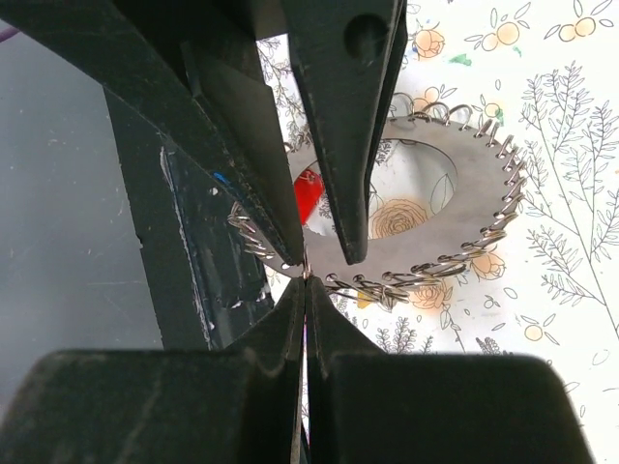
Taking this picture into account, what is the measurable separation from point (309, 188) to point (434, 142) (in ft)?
0.27

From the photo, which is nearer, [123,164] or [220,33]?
[220,33]

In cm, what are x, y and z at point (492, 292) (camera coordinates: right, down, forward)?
(11.0, 3.4, 22.6)

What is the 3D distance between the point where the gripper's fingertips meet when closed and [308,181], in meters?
0.12

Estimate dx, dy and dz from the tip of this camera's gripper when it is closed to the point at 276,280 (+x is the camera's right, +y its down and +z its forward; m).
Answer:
(-0.024, 0.015, 0.139)

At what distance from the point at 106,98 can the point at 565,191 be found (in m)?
0.38

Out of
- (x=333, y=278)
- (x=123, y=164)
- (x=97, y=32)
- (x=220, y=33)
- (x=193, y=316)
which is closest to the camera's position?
(x=97, y=32)

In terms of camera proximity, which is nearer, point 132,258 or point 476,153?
point 476,153

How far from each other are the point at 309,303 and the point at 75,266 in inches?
14.56

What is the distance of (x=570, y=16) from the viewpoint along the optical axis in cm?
20.2

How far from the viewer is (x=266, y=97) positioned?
115 millimetres

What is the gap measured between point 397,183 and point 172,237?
0.20 m

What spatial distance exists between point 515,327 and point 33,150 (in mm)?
486

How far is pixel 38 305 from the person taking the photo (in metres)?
0.42

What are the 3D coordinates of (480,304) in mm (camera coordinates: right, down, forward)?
(103, 42, 230)

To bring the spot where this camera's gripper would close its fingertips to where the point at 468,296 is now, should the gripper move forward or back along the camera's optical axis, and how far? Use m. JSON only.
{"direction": "forward", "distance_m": 0.083}

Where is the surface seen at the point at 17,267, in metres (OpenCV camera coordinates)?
(-0.340, 0.036, 0.437)

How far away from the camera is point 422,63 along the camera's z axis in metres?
0.23

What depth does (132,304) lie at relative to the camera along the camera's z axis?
0.36 m

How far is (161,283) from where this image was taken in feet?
1.11

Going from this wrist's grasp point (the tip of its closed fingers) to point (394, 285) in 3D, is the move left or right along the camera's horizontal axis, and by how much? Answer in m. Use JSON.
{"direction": "right", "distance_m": 0.034}

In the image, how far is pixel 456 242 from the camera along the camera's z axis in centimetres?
15.6

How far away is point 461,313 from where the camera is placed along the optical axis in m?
0.23

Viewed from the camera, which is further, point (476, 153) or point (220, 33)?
point (476, 153)

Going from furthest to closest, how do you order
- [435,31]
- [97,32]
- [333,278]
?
[435,31], [333,278], [97,32]

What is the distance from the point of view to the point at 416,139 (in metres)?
0.23

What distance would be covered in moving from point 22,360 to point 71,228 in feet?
0.61
